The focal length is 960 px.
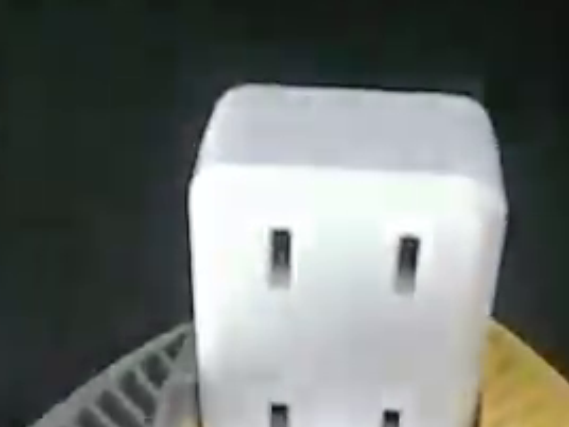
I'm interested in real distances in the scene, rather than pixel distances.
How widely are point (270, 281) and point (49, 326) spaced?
0.470 ft

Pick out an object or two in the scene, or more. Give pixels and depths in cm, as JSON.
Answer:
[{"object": "white outlet block", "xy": [347, 279], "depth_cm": 10.8}]

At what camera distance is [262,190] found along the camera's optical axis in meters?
0.104

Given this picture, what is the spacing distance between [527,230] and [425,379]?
9.8 centimetres

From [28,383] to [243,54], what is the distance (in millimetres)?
103

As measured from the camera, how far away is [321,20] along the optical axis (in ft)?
0.661

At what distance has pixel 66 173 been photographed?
229mm

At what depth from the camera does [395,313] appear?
0.360 ft

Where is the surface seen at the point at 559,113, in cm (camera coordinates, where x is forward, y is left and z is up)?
(19.5, -5.6, 2.0)

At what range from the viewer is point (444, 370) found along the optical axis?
0.370ft

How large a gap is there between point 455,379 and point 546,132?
96 millimetres

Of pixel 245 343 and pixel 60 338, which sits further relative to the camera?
pixel 60 338

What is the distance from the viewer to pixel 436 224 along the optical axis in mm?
103

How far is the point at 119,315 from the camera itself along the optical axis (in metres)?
0.234

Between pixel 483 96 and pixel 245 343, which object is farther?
pixel 483 96

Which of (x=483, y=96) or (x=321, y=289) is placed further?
(x=483, y=96)

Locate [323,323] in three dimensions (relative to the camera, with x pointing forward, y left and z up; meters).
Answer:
(0.112, -0.005, -0.013)

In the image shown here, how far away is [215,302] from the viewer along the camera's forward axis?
113mm
